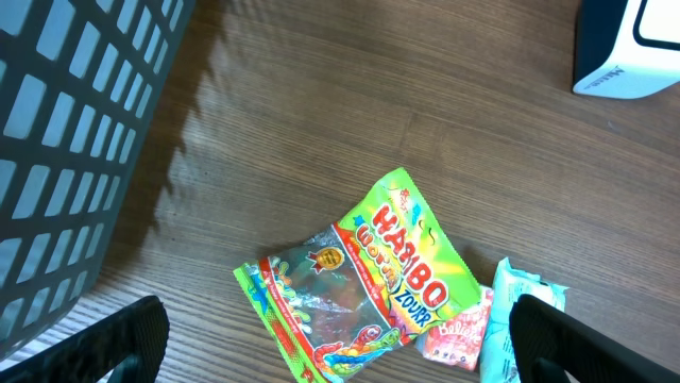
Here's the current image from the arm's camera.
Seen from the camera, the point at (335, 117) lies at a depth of 0.33 m.
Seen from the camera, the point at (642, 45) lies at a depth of 0.30 m.
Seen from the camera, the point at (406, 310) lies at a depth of 0.29 m.
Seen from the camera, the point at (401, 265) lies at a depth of 0.29 m.
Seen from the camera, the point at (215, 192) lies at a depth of 0.31 m.
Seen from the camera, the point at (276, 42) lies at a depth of 0.33 m.
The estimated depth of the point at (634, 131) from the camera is 0.37 m.
